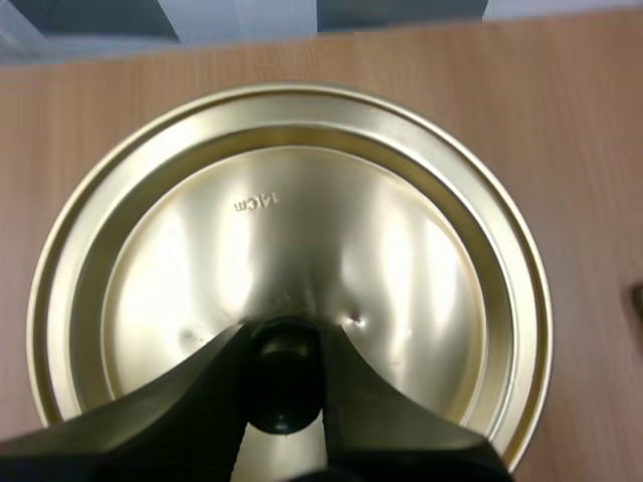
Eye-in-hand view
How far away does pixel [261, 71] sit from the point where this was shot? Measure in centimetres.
36.1 cm
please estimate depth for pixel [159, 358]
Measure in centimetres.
15.1 cm
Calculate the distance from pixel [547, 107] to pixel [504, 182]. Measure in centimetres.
8.6 cm
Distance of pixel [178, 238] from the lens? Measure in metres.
0.153 m
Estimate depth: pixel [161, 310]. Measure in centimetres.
15.2 cm
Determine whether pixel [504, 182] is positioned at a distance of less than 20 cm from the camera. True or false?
false
